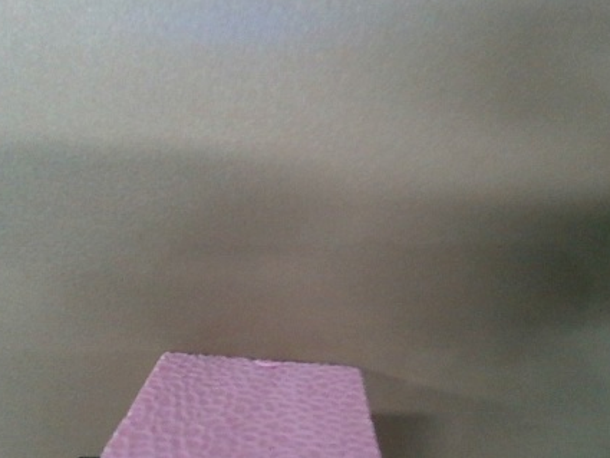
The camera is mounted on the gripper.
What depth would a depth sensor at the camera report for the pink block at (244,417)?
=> Roughly 12.8 centimeters.
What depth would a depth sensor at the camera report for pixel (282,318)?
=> Roughly 16.1 centimeters.
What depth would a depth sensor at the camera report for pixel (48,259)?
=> Roughly 15.7 centimeters.
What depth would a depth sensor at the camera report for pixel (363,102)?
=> Roughly 14.5 centimeters.
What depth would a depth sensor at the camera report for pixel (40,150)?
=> Roughly 14.9 centimeters.
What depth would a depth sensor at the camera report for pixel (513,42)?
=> Roughly 14.1 centimeters.
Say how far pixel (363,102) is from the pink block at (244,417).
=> About 8.4 centimeters apart.
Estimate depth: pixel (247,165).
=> I'd estimate 15.0 centimeters.
